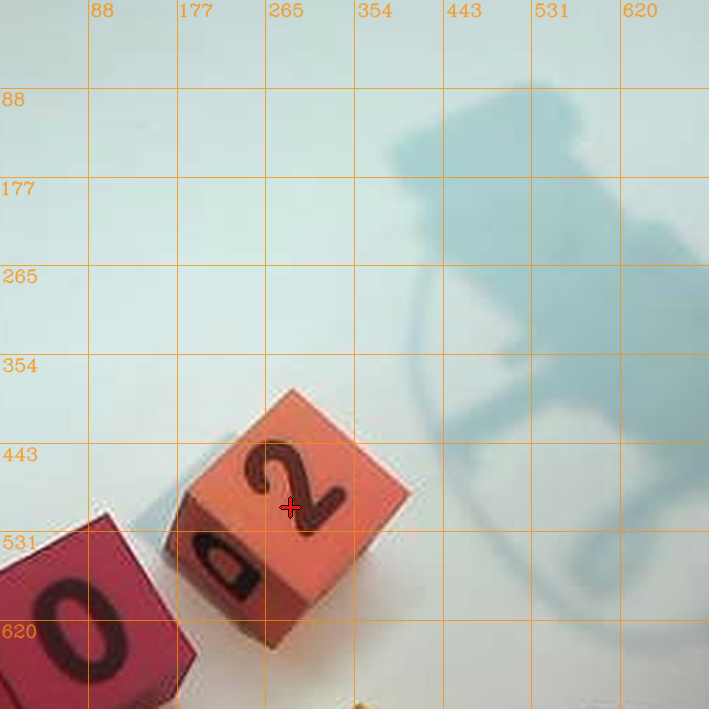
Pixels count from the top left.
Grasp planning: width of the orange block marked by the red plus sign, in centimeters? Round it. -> roughly 7 centimetres
